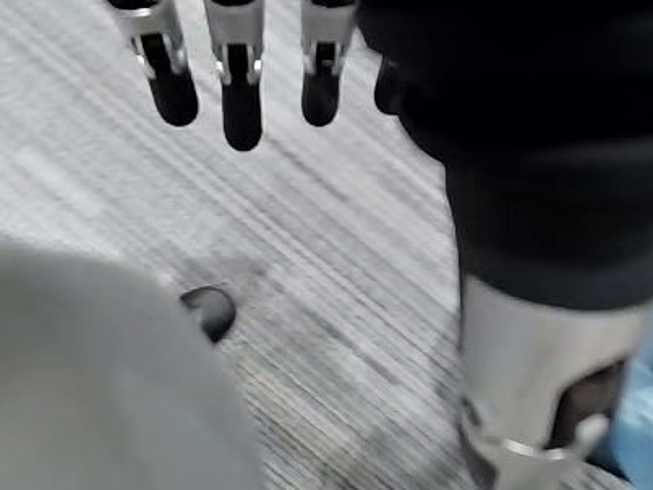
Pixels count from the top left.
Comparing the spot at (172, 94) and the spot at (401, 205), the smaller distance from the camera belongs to the spot at (172, 94).
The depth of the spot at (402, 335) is 0.558 m.
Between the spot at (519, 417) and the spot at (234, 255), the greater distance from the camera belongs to the spot at (234, 255).
